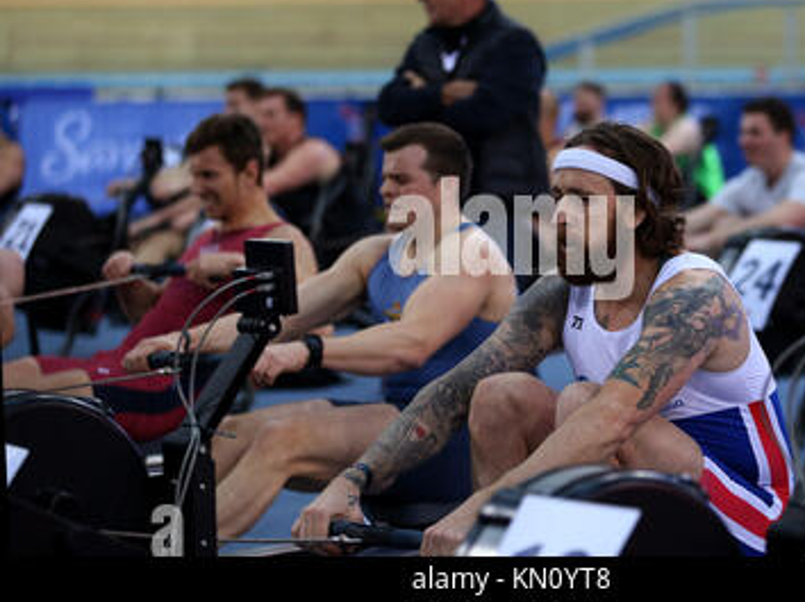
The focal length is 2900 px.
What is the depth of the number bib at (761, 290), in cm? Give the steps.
Endpoints: (794, 240), (754, 329)
True size: about 33.6 cm
Apparent size = sqrt((794 - 754)^2 + (329 - 240)^2) = 98 px
Distance from the camera = focal length * true size / apparent size = 2900 * 33.6 / 98 = 994.3 cm
